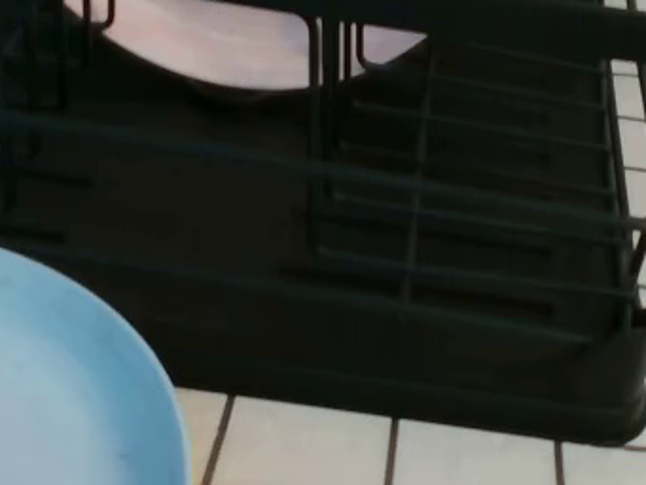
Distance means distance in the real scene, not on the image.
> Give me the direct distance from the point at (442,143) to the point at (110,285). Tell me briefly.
Estimated: 142 mm.
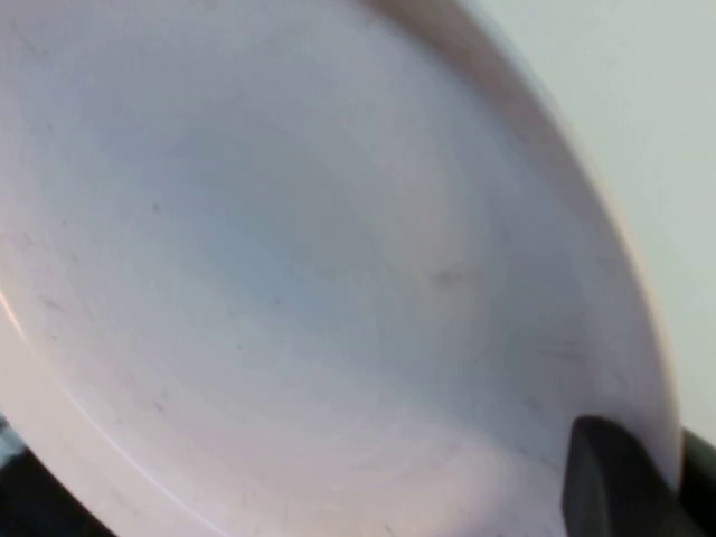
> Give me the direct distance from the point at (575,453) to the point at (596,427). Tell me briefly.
Estimated: 6 mm.
